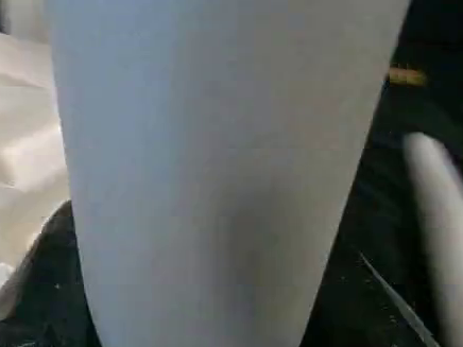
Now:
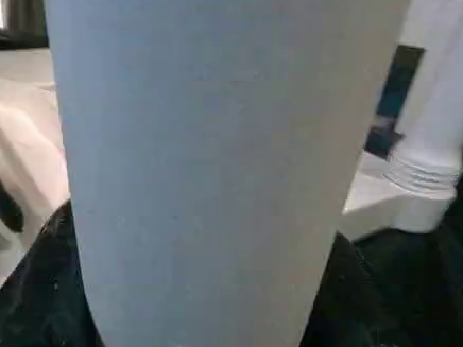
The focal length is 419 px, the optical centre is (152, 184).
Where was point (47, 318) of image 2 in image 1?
on the gripper
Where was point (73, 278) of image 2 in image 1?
on the gripper
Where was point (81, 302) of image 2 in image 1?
on the gripper
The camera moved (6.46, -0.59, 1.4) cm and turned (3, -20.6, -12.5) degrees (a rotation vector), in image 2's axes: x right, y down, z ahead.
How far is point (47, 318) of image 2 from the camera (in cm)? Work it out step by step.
Same point in image 1: it moves with the camera, so can't triangulate
Depth by eye ≈ 6.2 cm
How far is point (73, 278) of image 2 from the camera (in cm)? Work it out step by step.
Same point in image 1: it moves with the camera, so can't triangulate
Depth by eye ≈ 7.0 cm
